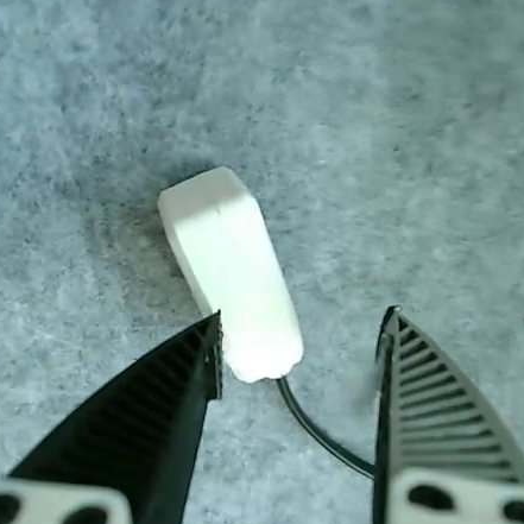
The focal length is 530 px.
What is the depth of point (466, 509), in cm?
7.2
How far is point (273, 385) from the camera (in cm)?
16.9
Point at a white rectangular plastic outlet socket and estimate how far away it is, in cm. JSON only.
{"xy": [226, 267], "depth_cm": 12.4}
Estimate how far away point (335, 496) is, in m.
0.19
